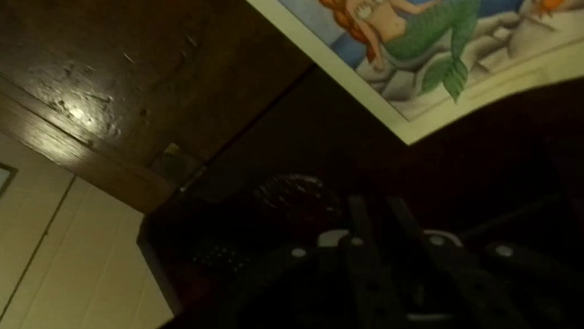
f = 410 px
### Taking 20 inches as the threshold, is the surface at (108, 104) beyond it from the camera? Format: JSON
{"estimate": false}

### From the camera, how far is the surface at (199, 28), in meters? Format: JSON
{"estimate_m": 0.23}

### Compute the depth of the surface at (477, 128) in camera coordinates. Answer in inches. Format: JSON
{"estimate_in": 11}

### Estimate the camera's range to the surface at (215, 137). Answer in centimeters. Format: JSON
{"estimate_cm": 29}

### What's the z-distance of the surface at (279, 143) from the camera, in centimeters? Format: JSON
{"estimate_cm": 29}

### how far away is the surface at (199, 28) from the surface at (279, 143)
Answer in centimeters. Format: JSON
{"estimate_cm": 10}

